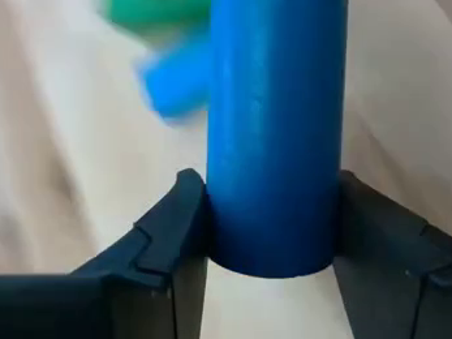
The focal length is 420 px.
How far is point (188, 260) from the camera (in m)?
0.072
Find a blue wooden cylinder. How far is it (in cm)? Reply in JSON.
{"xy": [275, 117], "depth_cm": 8.4}
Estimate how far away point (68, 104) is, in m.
0.217
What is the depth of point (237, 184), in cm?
8.7
